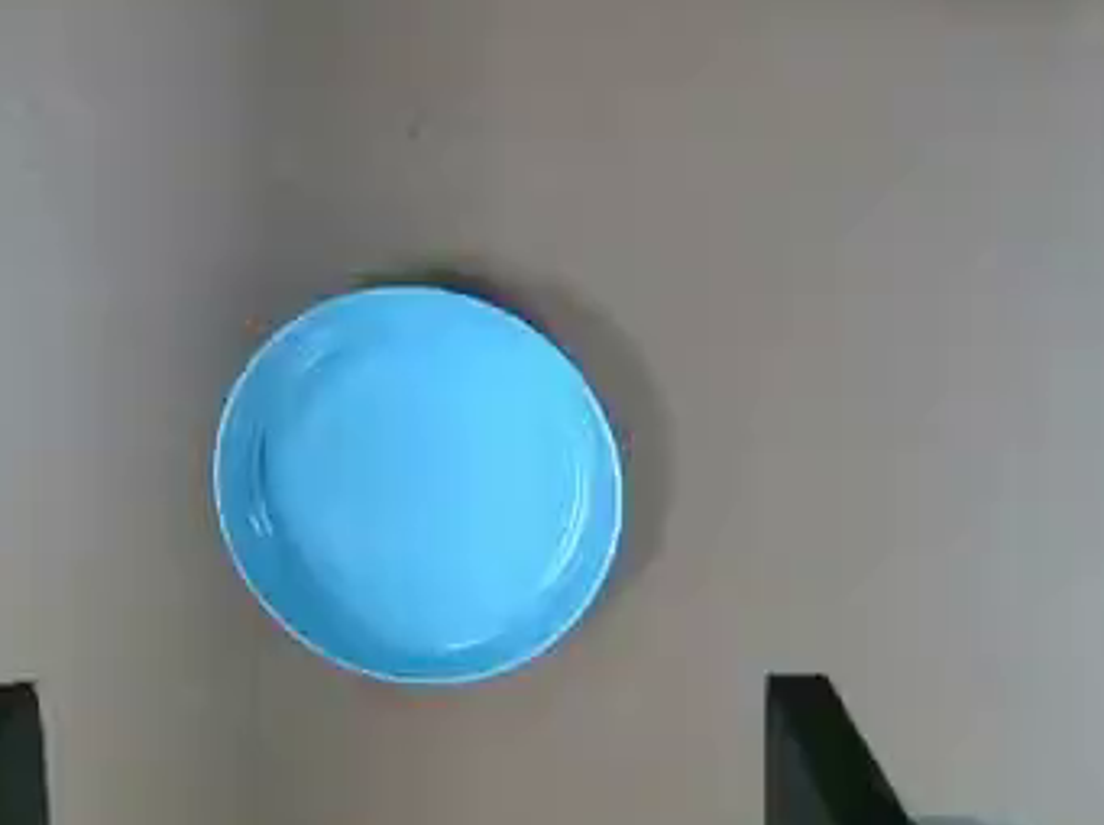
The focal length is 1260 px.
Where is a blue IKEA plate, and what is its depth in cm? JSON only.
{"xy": [419, 470], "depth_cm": 61.5}
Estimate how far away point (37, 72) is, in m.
0.618
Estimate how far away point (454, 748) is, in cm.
64.0
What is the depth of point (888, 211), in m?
0.564
